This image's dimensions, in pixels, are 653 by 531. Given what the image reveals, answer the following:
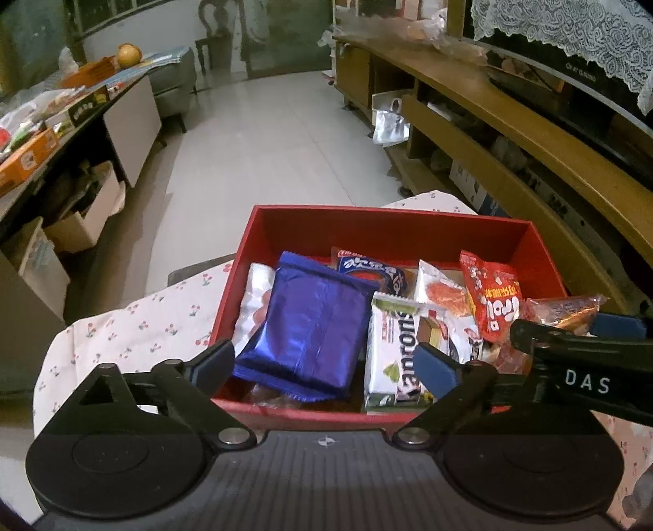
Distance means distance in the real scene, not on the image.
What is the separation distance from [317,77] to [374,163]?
133.8 cm

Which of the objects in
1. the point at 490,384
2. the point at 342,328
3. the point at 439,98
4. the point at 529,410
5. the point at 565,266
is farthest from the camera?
the point at 439,98

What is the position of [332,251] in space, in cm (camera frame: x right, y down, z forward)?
(0.5, -2.5, 29.1)

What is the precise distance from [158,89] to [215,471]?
1.502 m

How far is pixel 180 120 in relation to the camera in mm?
1223

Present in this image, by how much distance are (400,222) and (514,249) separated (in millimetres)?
136

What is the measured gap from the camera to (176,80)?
1.043 meters

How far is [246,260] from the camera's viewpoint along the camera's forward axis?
242 mm

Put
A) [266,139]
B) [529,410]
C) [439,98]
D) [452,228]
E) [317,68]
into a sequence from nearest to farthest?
1. [529,410]
2. [452,228]
3. [439,98]
4. [266,139]
5. [317,68]

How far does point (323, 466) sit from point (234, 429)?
0.024m

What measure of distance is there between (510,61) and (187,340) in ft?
3.283

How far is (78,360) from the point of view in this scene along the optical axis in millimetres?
230

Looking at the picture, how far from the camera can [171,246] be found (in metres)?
0.749

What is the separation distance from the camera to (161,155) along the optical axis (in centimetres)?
112.6

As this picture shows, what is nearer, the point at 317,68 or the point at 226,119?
the point at 226,119

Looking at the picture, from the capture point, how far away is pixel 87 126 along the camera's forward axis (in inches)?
19.26

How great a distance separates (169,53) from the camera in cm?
106.2

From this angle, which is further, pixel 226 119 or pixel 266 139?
pixel 226 119

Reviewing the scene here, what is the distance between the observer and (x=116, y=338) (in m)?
0.253

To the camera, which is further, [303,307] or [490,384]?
[303,307]

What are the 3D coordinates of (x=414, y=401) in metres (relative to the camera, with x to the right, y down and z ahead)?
(0.056, 0.079, 0.176)

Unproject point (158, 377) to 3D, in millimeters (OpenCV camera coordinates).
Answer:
(-55, 32, 84)

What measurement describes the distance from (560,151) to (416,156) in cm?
48.4
